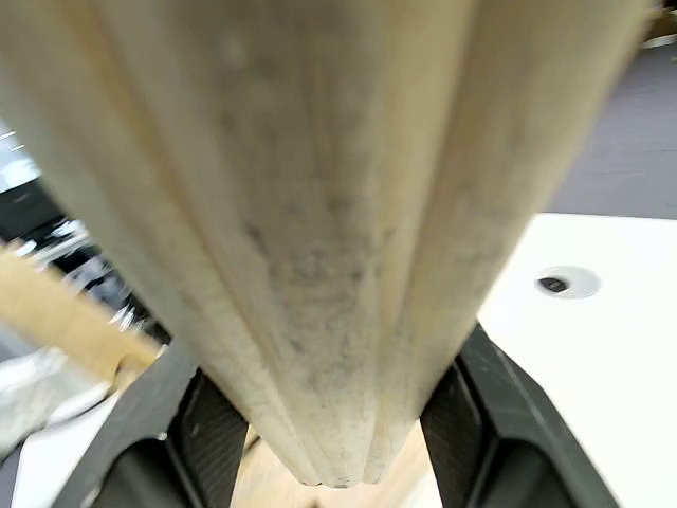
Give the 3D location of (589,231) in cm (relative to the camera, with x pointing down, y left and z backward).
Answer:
(-5.1, -30.3, -38.4)

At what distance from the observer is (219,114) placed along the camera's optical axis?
0.037 metres

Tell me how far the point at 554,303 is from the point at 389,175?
34.8cm

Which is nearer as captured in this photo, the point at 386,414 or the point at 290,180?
the point at 290,180

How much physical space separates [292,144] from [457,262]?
2.9 cm

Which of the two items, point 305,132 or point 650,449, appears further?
point 650,449

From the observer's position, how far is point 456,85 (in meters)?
0.036

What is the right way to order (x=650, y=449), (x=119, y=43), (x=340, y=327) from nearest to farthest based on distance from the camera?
(x=119, y=43)
(x=340, y=327)
(x=650, y=449)

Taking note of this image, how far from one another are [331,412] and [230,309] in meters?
0.032

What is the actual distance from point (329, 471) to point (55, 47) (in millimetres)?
108

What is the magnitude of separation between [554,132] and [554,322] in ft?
1.047

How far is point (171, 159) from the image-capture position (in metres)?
0.040

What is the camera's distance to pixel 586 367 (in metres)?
0.253

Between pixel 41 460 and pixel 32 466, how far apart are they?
0.014 m

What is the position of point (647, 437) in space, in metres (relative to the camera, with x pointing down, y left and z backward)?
(0.104, -0.199, -0.201)

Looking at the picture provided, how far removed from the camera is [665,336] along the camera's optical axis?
250 millimetres

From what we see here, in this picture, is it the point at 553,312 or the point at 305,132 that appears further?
the point at 553,312

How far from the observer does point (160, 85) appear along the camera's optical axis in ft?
0.118

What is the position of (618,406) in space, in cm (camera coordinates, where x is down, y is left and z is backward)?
(9.3, -19.7, -22.3)

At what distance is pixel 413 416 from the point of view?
0.248ft

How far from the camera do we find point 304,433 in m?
0.077

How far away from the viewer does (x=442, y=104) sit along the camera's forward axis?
0.038 metres

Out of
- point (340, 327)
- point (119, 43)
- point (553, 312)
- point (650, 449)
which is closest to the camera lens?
point (119, 43)
